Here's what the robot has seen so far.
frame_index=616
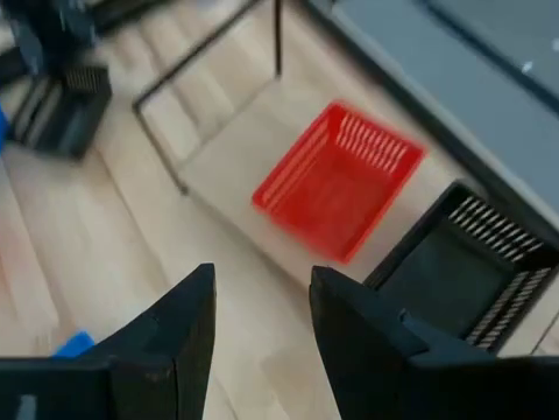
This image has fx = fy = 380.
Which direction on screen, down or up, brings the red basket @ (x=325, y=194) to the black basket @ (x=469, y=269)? down
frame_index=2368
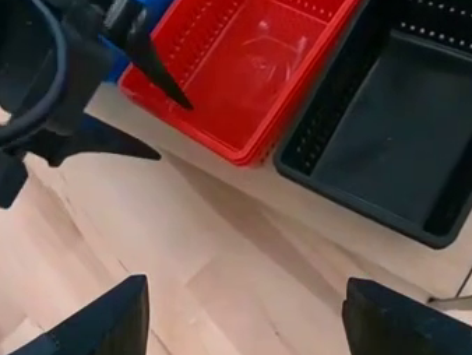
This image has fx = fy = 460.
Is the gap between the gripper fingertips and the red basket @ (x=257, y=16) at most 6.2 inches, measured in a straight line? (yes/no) No
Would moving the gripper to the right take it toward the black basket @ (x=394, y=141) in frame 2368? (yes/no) Yes
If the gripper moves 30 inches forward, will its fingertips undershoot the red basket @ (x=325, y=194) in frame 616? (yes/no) No
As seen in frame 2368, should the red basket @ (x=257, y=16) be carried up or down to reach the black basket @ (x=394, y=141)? down
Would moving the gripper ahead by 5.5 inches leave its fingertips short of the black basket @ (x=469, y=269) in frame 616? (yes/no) Yes
